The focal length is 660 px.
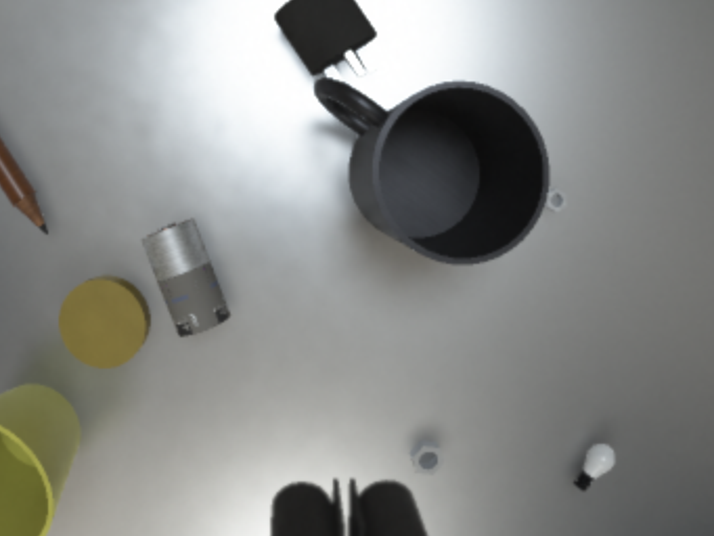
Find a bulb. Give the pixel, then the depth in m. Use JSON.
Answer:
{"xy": [595, 465], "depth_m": 0.418}

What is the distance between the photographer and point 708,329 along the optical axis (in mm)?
434

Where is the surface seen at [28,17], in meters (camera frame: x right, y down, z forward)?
(-0.199, -0.159, 0.357)

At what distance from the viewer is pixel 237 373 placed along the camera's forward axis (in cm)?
40.1

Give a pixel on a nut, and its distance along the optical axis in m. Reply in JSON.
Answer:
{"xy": [432, 463], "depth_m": 0.418}

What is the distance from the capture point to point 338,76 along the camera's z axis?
372 mm

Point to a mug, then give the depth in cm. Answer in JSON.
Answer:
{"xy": [444, 168], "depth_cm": 39.4}

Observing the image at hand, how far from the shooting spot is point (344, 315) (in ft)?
1.324

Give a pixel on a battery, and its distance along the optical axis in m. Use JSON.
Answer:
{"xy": [185, 277], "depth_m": 0.357}

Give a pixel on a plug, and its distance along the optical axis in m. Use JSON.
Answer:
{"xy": [327, 28], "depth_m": 0.341}

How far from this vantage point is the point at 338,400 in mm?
410

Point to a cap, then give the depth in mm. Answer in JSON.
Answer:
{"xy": [105, 321], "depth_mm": 371}

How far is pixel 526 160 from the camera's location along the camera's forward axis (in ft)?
1.032

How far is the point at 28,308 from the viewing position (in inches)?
14.99

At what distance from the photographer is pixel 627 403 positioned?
1.424 ft
